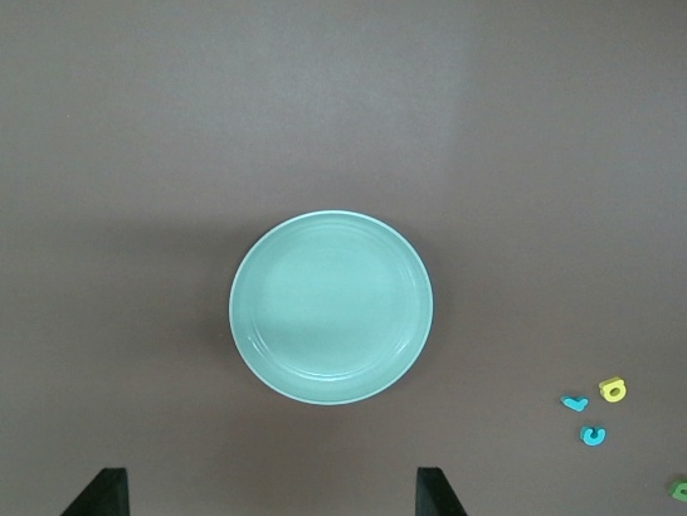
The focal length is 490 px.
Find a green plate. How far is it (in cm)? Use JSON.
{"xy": [332, 306], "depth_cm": 49.0}
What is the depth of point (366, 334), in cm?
49.9
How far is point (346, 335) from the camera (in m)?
0.499
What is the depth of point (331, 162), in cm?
45.9
